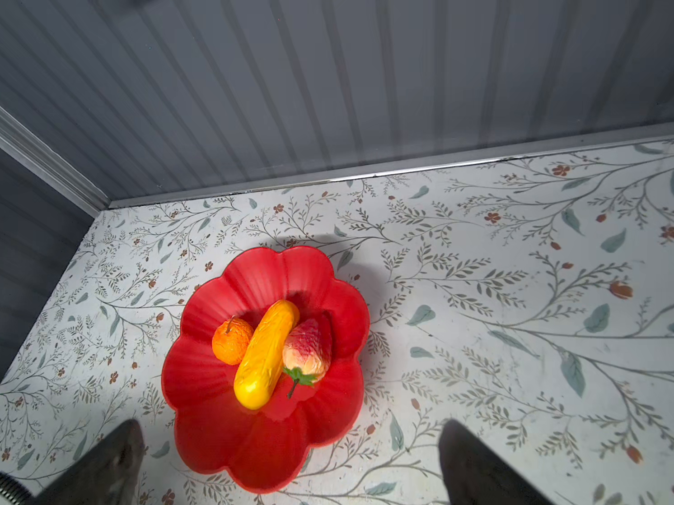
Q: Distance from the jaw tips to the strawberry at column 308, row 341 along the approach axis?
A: 0.191 meters
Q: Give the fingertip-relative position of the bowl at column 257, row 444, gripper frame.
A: 0.042 meters to the left, 0.215 meters down and 0.148 meters forward
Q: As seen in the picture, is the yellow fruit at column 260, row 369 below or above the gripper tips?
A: above
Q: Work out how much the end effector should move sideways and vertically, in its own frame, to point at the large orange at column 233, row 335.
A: 0.078 meters to the left and 0.147 meters down
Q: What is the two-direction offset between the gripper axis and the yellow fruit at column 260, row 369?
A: 0.041 meters to the left and 0.154 meters down
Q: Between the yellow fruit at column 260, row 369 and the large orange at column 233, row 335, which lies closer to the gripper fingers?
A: the yellow fruit
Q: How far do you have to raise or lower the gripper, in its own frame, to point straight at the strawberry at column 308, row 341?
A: 0.120 meters down
